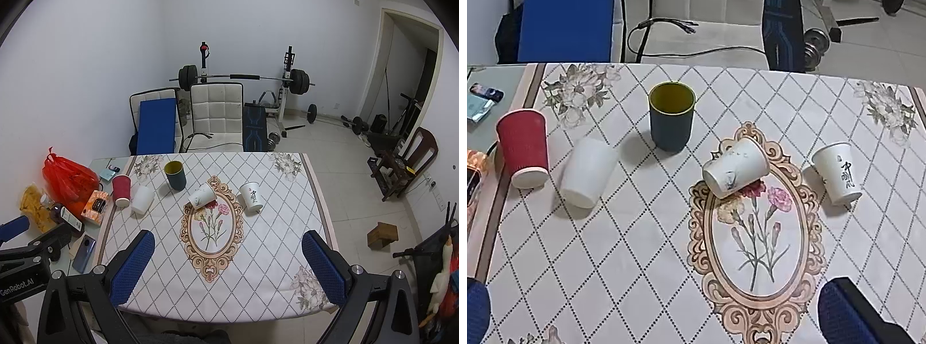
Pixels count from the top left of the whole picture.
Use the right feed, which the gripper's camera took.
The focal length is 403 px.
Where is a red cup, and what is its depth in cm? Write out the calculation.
Pixel: (523, 148)
Endpoints: (519, 110), (527, 191)
Size in the image = sqrt((527 - 519)**2 + (191 - 110)**2) = 81 px
Actual size ~ 13.2 cm
Distance from the camera = focal length * actual size / size in the image = 403 * 13.2 / 81 = 65.7 cm
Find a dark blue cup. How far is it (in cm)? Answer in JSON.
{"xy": [673, 117], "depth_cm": 60.5}
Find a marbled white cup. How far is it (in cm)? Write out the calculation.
Pixel: (734, 167)
Endpoints: (705, 182), (763, 151)
Size in the image = sqrt((763 - 705)**2 + (182 - 151)**2) = 66 px
Actual size ~ 9.9 cm
Distance from the camera = focal length * actual size / size in the image = 403 * 9.9 / 66 = 60.5 cm
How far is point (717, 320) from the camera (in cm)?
51.9
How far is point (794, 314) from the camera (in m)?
0.52
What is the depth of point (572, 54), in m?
1.17
